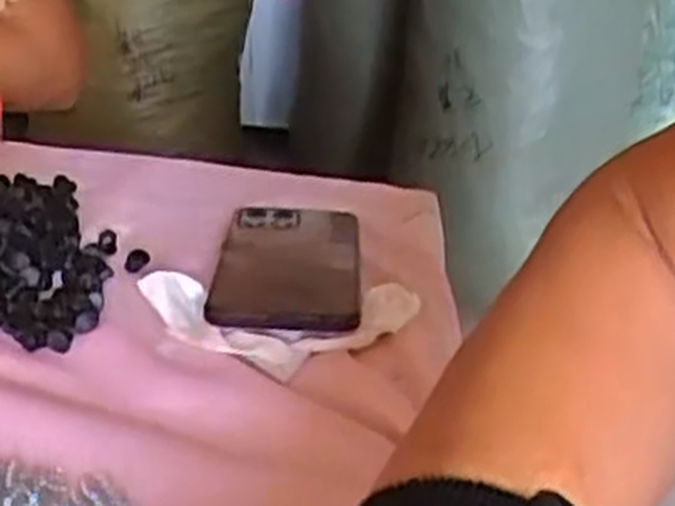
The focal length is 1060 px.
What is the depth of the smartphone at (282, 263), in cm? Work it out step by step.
Edge pixels: (207, 292), (361, 291)
Actual size across the view ~ 8.4 cm
Apparent size = sqrt((361 - 207)**2 + (292 - 291)**2) = 154 px
Depth = focal length * actual size / apparent size = 1060 * 8.4 / 154 = 57.8 cm
